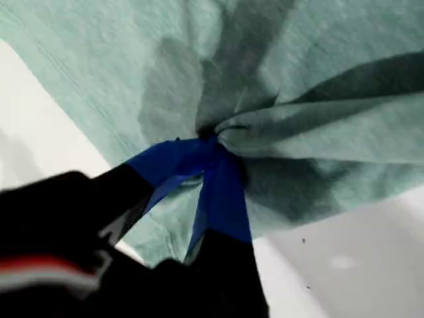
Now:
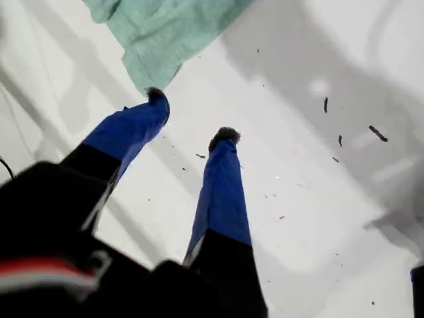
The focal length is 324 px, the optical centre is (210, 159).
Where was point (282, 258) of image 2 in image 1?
out of view
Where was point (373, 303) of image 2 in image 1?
out of view
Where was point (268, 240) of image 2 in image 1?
out of view
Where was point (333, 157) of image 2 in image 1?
out of view
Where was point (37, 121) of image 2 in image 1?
out of view
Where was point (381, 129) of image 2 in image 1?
out of view
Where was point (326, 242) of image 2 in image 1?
out of view
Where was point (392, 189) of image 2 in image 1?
out of view
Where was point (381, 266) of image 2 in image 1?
out of view
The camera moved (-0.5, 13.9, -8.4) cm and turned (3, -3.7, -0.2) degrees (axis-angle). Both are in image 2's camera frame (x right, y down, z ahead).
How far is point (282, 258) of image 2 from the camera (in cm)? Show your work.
Match in image 1: out of view, so can't triangulate
Depth: about 33.5 cm
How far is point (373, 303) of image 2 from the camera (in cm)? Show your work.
Match in image 1: out of view, so can't triangulate
Depth: about 30.5 cm
